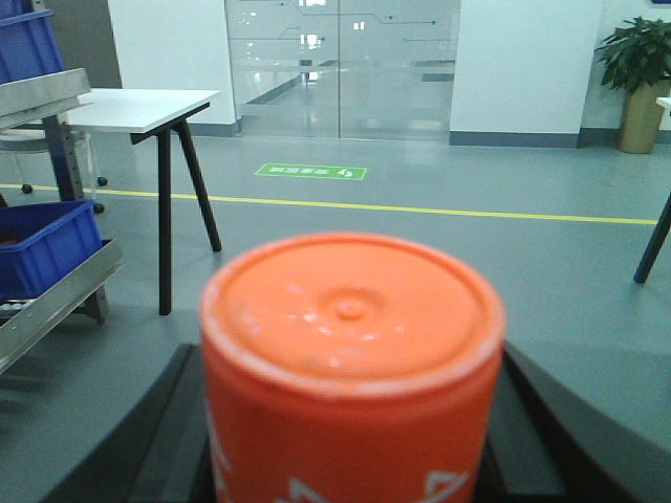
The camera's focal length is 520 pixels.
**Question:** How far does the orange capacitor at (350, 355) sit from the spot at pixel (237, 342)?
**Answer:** 0.016 metres

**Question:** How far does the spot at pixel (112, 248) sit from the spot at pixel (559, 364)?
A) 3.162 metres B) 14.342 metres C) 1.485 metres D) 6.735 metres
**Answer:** C)

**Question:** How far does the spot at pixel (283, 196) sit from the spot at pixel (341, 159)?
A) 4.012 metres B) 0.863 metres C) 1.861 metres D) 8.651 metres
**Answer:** B)

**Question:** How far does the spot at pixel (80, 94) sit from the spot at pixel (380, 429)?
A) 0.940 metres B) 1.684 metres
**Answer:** B)

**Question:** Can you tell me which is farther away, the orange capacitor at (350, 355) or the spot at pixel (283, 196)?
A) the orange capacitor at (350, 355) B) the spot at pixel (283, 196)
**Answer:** B)

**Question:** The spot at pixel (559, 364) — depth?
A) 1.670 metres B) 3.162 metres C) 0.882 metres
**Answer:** A)

